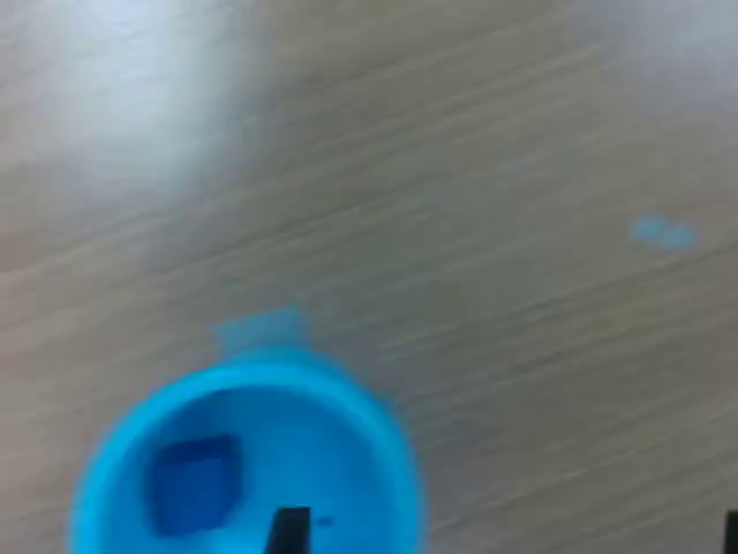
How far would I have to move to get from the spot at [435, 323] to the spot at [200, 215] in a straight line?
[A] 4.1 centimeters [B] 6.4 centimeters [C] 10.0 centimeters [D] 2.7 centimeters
[C]
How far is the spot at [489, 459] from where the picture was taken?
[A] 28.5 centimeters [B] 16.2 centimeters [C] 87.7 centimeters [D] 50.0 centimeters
[A]
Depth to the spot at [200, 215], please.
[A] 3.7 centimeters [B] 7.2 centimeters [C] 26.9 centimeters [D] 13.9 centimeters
[C]
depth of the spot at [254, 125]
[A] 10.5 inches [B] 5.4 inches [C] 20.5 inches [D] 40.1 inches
[A]
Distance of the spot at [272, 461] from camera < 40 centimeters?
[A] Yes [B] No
[A]
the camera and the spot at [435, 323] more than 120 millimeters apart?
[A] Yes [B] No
[A]
